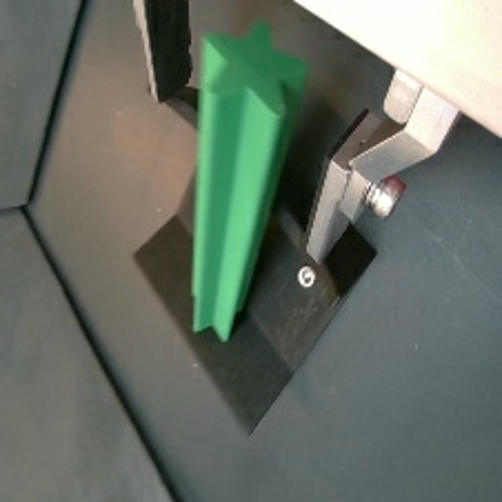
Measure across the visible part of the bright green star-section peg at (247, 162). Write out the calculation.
Real size ≈ 12.3 cm
Endpoints: (239, 310), (256, 24)
Size in the image = √((256 − 239)² + (310 − 24)²) = 287 px
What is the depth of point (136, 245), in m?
0.30
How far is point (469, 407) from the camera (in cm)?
17.3
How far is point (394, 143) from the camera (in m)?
0.09
